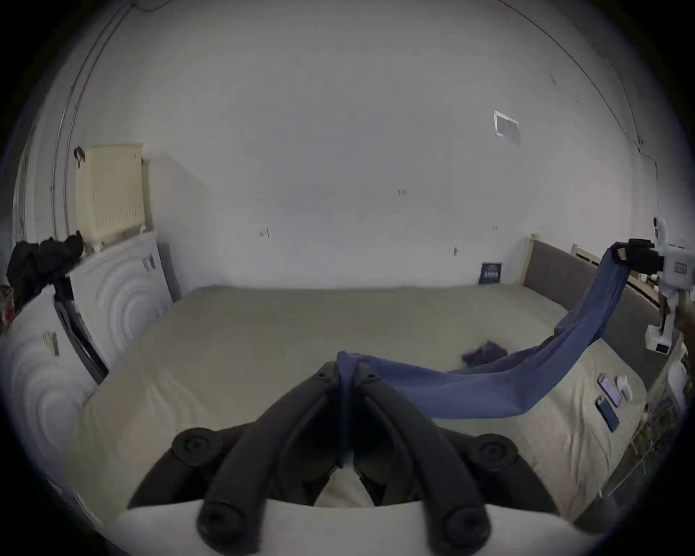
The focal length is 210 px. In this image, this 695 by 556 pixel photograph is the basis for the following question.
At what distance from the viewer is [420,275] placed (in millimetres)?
1048

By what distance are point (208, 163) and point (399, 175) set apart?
2.987ft

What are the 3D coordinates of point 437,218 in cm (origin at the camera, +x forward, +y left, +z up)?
(93.5, -44.7, 30.1)

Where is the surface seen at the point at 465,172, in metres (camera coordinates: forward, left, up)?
(0.844, -0.596, 0.543)

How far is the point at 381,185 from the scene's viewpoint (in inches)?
33.72

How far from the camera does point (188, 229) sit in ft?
2.785

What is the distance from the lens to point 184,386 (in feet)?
1.227

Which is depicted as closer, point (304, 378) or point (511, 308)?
point (304, 378)

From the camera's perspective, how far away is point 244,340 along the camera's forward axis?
0.587m

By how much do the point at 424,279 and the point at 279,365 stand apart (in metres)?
0.847

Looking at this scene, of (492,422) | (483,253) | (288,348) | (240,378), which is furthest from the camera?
(483,253)

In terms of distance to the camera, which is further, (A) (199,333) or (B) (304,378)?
(A) (199,333)

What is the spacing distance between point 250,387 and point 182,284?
0.944 m

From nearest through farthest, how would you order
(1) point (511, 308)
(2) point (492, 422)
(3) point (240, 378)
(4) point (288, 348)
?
(2) point (492, 422)
(3) point (240, 378)
(4) point (288, 348)
(1) point (511, 308)

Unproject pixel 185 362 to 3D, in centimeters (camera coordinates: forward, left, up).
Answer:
(45.1, 48.2, -24.7)

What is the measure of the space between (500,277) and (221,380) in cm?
150.0

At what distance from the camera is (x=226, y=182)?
783 millimetres

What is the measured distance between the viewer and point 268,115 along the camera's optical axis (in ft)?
2.225

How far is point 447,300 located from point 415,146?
0.730 metres

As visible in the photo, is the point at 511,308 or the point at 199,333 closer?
the point at 199,333

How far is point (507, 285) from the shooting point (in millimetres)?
1047

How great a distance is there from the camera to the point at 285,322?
698 millimetres

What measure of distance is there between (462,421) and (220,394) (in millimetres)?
562
